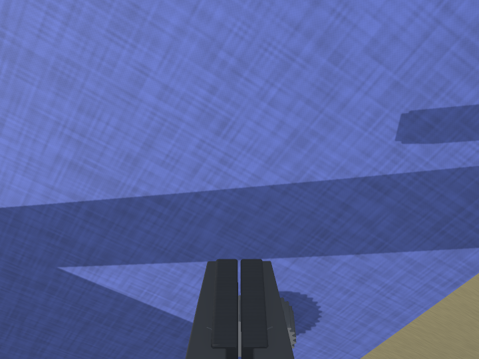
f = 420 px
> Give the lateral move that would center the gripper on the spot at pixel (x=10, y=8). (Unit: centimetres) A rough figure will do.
It's 10 cm to the left.
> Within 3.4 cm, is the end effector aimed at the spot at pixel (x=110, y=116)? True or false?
False.
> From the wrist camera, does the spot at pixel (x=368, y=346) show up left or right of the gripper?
Looks like right.
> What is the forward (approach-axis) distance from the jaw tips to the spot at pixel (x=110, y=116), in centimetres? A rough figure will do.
9 cm.
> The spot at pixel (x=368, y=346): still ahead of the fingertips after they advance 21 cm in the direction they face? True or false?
False.
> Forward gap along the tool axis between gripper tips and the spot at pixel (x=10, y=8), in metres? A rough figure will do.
0.09 m ahead.
